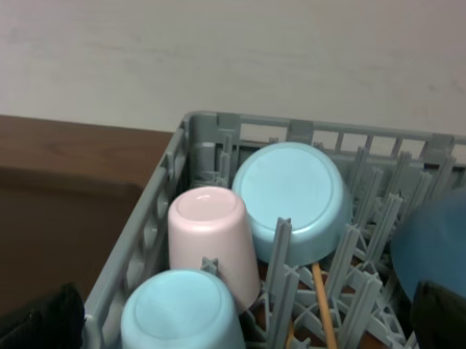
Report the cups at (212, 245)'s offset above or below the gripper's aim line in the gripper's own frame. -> down: 0.060 m
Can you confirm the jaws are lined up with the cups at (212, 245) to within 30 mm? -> no
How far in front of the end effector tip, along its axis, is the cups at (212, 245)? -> 0.119 m
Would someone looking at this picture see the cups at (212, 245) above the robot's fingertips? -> yes
